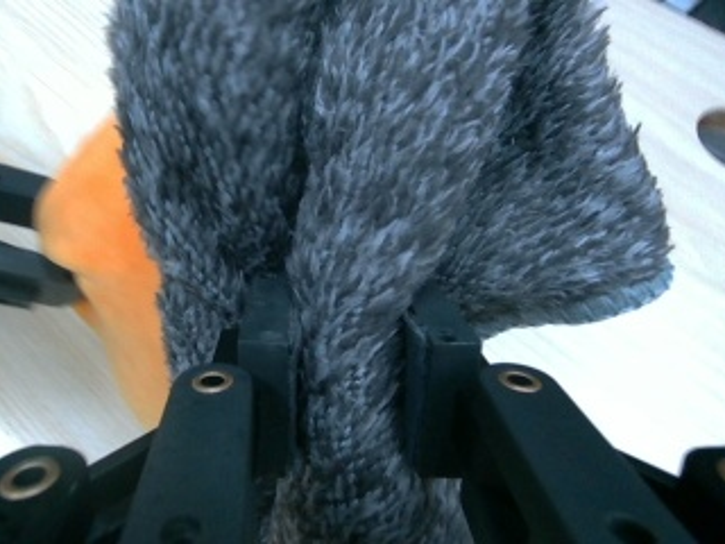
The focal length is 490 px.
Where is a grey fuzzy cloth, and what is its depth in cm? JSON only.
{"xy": [384, 146], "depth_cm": 7.6}
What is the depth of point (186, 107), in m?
0.080
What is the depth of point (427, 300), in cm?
8.7
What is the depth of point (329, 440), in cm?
7.9
